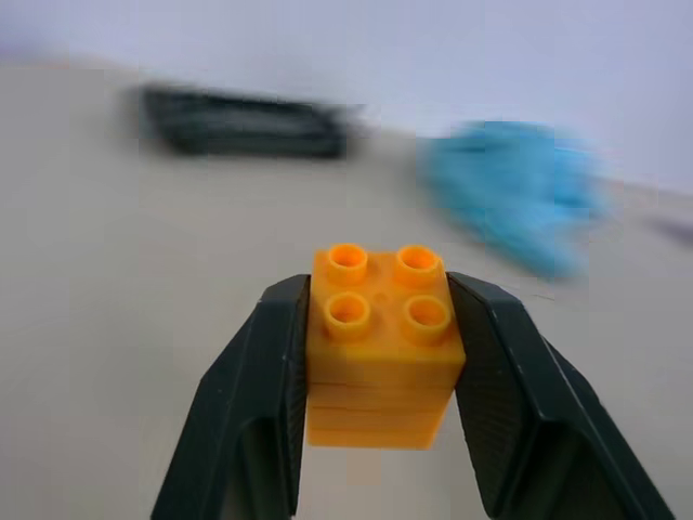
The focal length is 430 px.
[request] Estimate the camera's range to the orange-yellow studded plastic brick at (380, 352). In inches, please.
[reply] Approximately 3.2 inches.
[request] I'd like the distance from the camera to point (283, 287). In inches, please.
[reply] It's 3.4 inches away.
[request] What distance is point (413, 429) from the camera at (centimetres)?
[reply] About 9.9 centimetres.
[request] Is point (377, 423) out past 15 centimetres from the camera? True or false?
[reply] False.
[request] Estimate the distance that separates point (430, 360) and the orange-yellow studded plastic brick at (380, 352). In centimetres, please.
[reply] Roughly 0.9 centimetres.
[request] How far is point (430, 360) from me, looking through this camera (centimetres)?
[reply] 8.0 centimetres from the camera.
